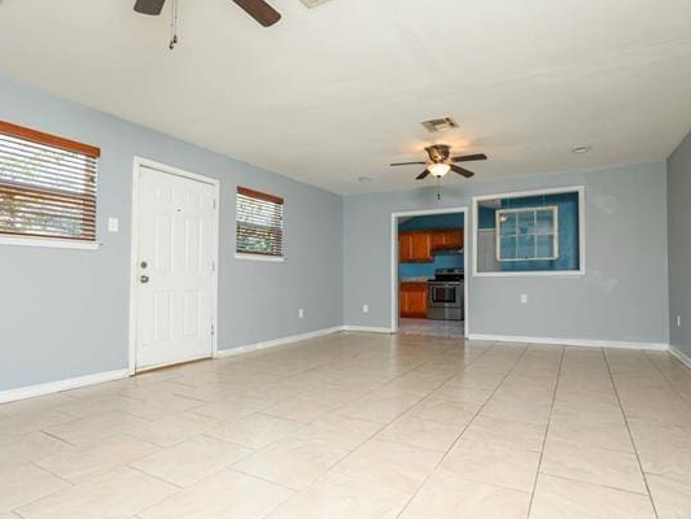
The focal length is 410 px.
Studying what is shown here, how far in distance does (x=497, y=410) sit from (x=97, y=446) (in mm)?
2481

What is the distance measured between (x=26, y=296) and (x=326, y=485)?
9.32 ft

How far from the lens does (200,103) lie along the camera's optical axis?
3.55 meters

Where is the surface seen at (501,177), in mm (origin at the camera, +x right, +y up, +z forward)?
(2294, 1210, 5957)

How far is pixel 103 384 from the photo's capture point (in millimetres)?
3631

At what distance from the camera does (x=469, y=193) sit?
626 cm

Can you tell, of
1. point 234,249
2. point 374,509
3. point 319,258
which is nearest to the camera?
point 374,509

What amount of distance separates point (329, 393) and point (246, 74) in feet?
8.25

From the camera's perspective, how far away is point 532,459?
6.72 feet

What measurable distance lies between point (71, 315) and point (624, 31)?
449 centimetres

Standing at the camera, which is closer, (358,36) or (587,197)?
(358,36)

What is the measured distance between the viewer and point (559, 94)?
3.24 meters

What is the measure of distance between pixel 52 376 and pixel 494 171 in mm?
5434

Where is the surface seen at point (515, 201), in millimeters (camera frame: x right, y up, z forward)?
(2533, 858, 6016)

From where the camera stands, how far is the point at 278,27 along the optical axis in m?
2.44

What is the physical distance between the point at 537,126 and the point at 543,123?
75 millimetres

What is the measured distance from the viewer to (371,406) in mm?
2963

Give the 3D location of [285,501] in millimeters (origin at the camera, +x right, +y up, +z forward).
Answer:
(-245, -1004, 1707)

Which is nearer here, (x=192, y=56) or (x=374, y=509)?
(x=374, y=509)

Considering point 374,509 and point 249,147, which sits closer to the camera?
point 374,509

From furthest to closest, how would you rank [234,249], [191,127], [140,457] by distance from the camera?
[234,249] → [191,127] → [140,457]

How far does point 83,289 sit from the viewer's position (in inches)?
142

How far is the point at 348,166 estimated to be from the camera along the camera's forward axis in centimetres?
551
